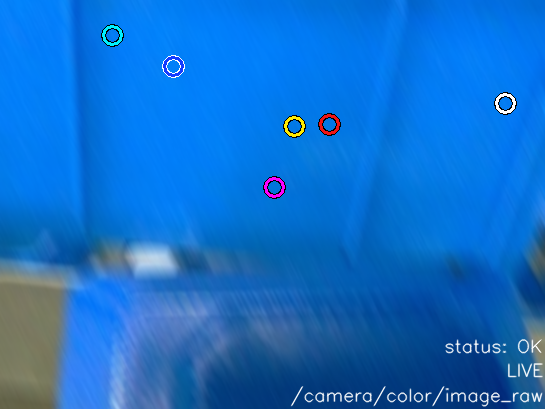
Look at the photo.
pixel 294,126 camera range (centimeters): 27.2
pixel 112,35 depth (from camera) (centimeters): 25.7
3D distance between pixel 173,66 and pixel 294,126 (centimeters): 5.7
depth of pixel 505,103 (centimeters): 27.0
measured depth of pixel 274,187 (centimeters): 28.6
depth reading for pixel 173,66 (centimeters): 26.2
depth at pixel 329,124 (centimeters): 27.1
